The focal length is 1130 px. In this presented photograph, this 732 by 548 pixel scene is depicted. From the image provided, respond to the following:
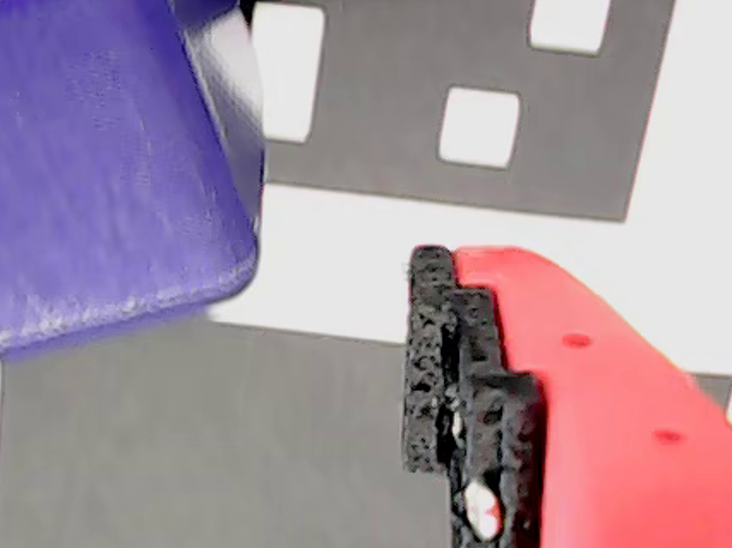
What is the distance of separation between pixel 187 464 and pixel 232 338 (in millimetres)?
35

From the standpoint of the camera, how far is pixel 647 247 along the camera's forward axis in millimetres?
237

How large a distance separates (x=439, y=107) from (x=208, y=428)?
0.090 metres

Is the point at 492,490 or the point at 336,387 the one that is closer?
the point at 492,490

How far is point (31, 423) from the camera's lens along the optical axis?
10.04 inches

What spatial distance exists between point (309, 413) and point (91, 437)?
5.0 centimetres

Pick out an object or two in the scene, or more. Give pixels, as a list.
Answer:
- cube (26,113)

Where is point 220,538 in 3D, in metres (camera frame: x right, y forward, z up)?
(-0.035, 0.268, -0.063)

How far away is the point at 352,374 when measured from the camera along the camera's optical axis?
25.0 cm

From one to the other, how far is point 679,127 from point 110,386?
0.135 meters

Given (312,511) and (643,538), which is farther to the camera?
(312,511)

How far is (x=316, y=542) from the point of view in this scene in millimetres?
268

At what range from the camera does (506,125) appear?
0.742ft

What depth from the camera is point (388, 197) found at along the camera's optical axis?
0.762 feet

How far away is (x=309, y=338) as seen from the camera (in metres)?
0.246

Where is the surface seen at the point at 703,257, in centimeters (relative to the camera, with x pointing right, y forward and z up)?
(7.2, 23.8, 0.3)

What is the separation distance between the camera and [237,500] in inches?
10.37
